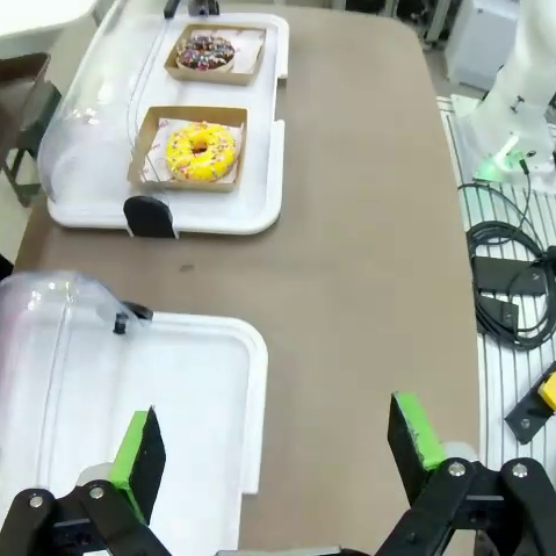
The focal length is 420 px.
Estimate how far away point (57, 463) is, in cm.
39.7
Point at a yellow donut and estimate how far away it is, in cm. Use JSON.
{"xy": [201, 150], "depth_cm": 52.8}
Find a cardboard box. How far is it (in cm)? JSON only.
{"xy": [224, 115], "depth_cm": 55.2}
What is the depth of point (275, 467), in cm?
40.9
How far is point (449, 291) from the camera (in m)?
0.487
